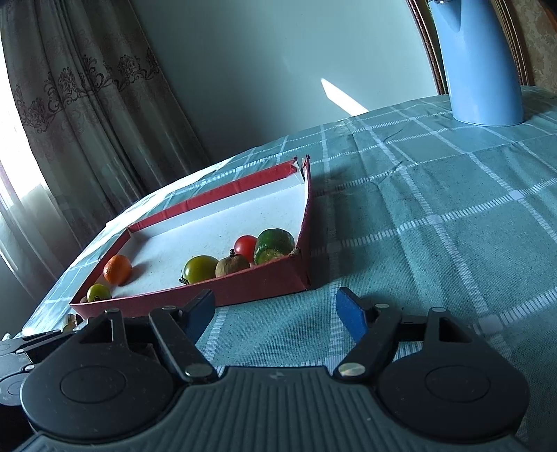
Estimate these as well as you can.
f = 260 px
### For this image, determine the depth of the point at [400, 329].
I'd estimate 3.2 inches.

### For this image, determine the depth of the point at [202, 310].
I'd estimate 4.5 inches.

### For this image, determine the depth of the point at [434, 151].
I'd estimate 10.7 inches.

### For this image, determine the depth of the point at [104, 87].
I'd estimate 32.7 inches.

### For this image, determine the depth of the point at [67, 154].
I'd estimate 30.6 inches.

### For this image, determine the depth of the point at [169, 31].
I'd estimate 38.7 inches.

